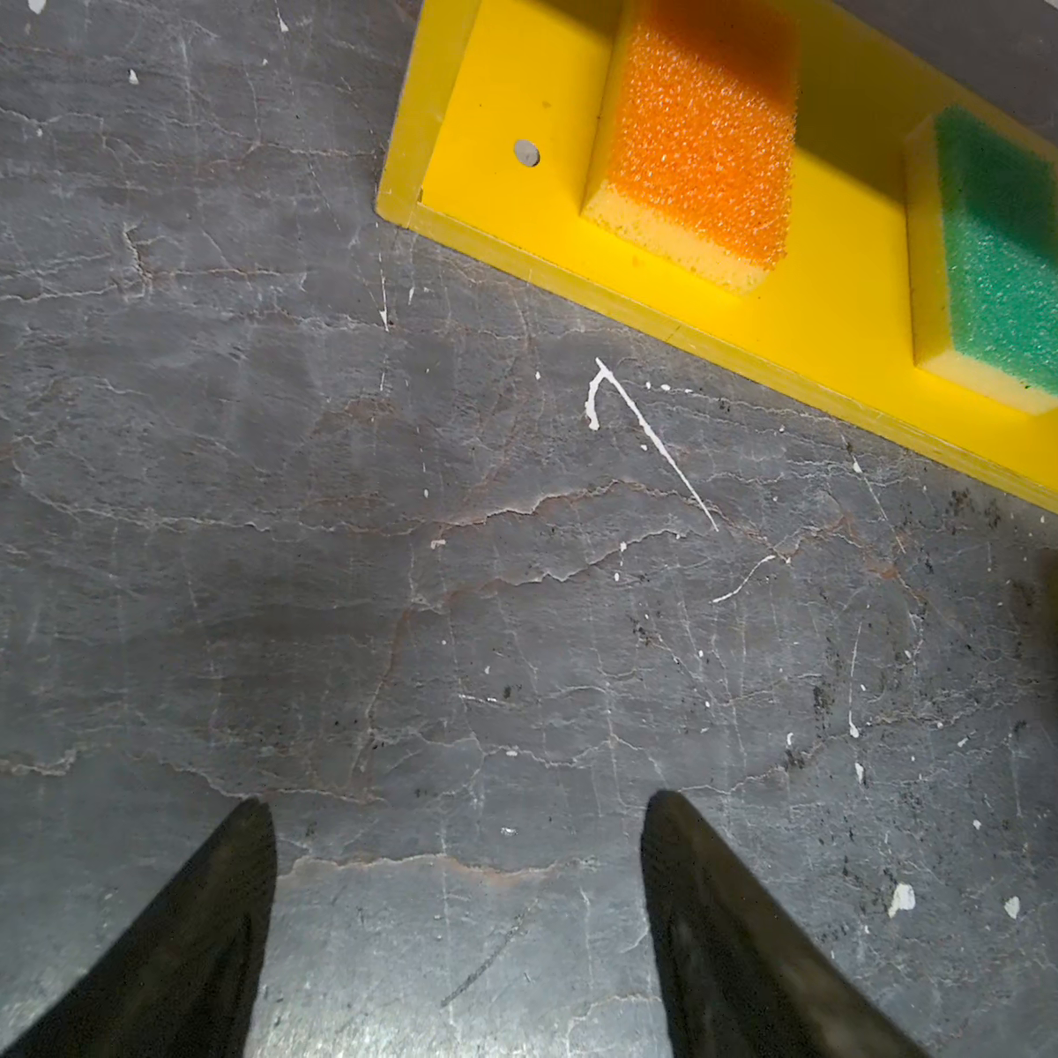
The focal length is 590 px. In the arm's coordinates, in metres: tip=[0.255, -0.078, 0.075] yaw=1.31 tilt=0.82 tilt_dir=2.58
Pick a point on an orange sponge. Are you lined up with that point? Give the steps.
Orange sponge: at (688, 185)
Spot straight below the gripper: (378, 789)
Offset right in the picture ≈ 0.090 m
Offset up in the picture ≈ 0.173 m
Picture right, in the arm's axes = (cos(yaw), sin(yaw)) = (cos(1.31), sin(1.31)) = (0.258, 0.966)
Picture up, in the arm's axes = (-sin(yaw), cos(yaw)) = (-0.966, 0.258)
Move = offset right × picture right + offset up × picture up = 0.090 × (0.258, 0.966) + 0.173 × (-0.966, 0.258) = (-0.144, 0.132) m
New position = tip + move = (0.255, -0.078) + (-0.144, 0.132) = (0.111, 0.054) m
Length of the move = √((-0.144)² + 0.132²) = 0.195 m
Lined up (within 0.02 m)? 0.195 ≥ 0.02, so no
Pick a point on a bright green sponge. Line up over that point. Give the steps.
Bright green sponge: at (987, 270)
Spot straight below the gripper: (378, 789)
Offset right in the picture ≈ 0.232 m
Offset up in the picture ≈ 0.173 m
Picture right, in the arm's axes = (cos(yaw), sin(yaw)) = (cos(1.31), sin(1.31)) = (0.258, 0.966)
Picture up, in the arm's axes = (-sin(yaw), cos(yaw)) = (-0.966, 0.258)
Move = offset right × picture right + offset up × picture up = 0.232 × (0.258, 0.966) + 0.173 × (-0.966, 0.258) = (-0.107, 0.269) m
New position = tip + move = (0.255, -0.078) + (-0.107, 0.269) = (0.148, 0.191) m
Length of the move = √((-0.107)² + 0.269²) = 0.289 m
Lined up before moving (within 0.02 m)? 0.289 ≥ 0.02, so no
